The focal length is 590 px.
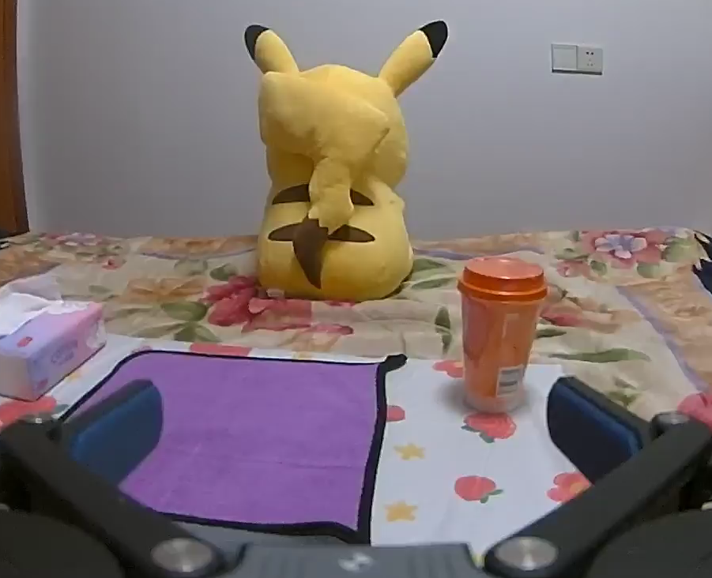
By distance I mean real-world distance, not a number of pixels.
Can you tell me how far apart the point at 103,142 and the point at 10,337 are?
1.570 metres

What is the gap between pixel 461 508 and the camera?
15.82 inches

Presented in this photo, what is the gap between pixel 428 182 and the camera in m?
1.826

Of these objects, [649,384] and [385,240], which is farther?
[385,240]

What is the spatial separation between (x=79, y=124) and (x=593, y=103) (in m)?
1.765

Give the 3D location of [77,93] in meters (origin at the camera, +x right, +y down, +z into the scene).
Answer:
(-0.999, -0.684, 1.840)

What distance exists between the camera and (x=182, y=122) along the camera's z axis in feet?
6.036

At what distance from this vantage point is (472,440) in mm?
489

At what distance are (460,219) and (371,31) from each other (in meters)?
0.664

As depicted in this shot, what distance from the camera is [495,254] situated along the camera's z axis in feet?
3.445

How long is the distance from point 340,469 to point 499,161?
151.6 centimetres

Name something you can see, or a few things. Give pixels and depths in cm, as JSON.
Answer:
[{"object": "cup", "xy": [502, 333], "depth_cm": 50.1}]

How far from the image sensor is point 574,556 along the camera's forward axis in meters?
0.057

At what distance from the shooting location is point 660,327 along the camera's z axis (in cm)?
74.0

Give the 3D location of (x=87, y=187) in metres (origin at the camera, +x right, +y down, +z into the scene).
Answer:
(-0.978, -0.357, 1.947)

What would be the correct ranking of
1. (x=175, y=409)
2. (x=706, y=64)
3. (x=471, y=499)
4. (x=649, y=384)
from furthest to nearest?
(x=706, y=64)
(x=649, y=384)
(x=175, y=409)
(x=471, y=499)

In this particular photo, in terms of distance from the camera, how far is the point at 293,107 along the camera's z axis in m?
0.795

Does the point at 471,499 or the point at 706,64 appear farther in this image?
the point at 706,64
